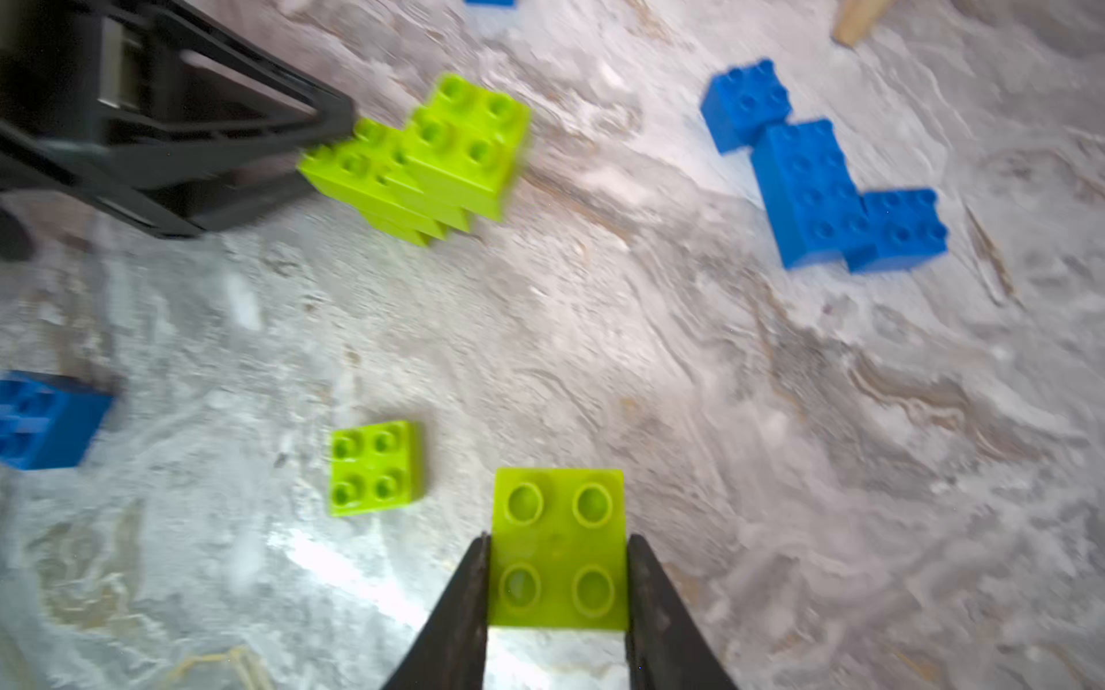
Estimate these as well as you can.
- First claim: the green lego brick at (558, 583) is not nearer the camera than the blue brick at (746, 102). Second claim: the blue brick at (746, 102) is not nearer the camera than the green lego brick at (558, 583). Which is mistaken, the second claim or the first claim?
(A) the first claim (B) the second claim
- (A)
- If the green lego brick at (558, 583) gets picked up only if it is not closer to the camera than the lime green brick at (466, 135), does the green lego brick at (558, 583) get picked up?
(A) no (B) yes
- (A)
- If this image were shown on a transparent display and viewed from its front, is the lime green brick at (466, 135) to the left or right of the blue brick at (746, 102)?
(A) right (B) left
- (B)
- Under the convention that brightness falls off with distance from the lens in a depth image, which object shows up more brightly, the blue brick at (746, 102) or the stepped lime green lego assembly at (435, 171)?
(A) the blue brick (B) the stepped lime green lego assembly
- (B)
- To keep the lime green brick at (466, 135) from colliding with the blue brick at (746, 102), which sideways direction in the image should it not be moved, left or right?
(A) right (B) left
- (A)
- Treated as a south-up map, would the green lego brick at (558, 583) lie to the south of the blue brick at (746, 102)?
(A) no (B) yes
- (A)
